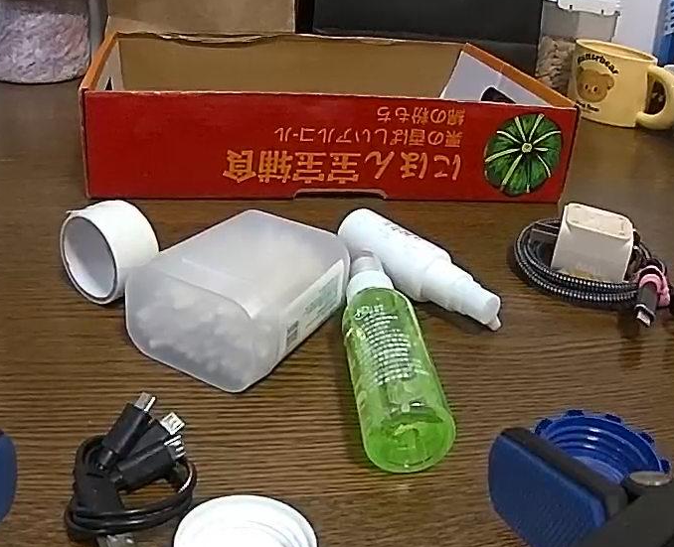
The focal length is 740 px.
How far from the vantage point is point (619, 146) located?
0.675 meters

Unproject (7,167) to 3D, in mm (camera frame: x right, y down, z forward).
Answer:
(-232, -75, 486)

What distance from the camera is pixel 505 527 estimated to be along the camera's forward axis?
0.779 feet

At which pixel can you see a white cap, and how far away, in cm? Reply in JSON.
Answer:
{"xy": [245, 546], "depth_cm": 20.3}

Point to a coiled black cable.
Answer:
(132,477)

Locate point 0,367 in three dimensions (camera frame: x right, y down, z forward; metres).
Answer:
(-0.140, 0.040, 0.286)

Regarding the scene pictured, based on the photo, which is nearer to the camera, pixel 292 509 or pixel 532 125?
pixel 292 509

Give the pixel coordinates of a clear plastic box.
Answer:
(237, 298)

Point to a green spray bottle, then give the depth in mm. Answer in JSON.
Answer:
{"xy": [394, 375], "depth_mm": 260}

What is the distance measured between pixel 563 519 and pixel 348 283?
23.0 centimetres

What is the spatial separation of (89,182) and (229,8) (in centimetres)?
37.4

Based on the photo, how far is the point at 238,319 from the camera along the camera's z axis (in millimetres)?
275

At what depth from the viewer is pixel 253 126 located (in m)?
0.440

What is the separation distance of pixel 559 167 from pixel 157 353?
32.0 centimetres

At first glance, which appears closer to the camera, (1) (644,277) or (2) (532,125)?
(1) (644,277)

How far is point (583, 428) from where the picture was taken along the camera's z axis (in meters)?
0.256

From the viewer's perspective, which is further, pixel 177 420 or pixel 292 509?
pixel 177 420

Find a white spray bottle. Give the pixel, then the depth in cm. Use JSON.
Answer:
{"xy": [419, 266], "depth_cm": 35.5}

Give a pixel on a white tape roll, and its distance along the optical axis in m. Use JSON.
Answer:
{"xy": [107, 248], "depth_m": 0.332}

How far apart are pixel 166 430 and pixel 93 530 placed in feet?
0.148

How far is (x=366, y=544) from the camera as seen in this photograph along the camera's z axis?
0.742 feet

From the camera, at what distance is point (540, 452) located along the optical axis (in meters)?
0.124

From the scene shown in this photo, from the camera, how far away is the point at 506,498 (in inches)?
5.20
